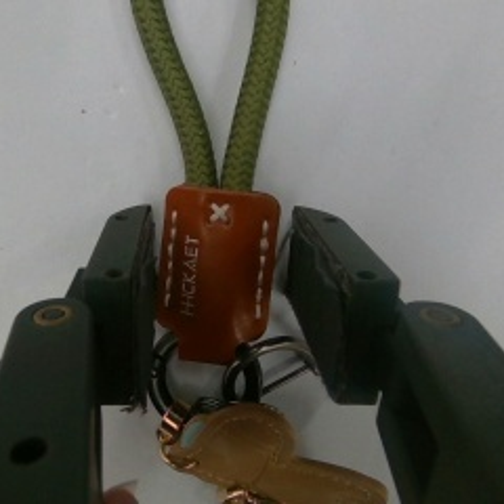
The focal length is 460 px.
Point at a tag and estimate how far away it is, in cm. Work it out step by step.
Position in the image: (219, 229)
Opposite edges: (205, 362), (224, 191)
Span in pixels = sqrt((224 - 205)**2 + (362 - 191)**2) = 172 px
Real span ~ 3.5 cm
Distance = focal length * real span / span in pixels = 460 * 3.5 / 172 = 9.4 cm
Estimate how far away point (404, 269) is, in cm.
11.4
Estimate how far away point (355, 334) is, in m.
0.075
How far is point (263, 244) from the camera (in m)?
0.090
